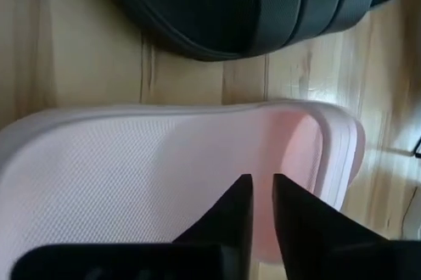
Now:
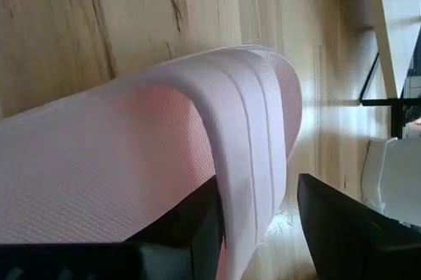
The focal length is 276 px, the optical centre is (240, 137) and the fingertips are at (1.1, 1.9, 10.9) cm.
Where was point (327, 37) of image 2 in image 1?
[394, 104]
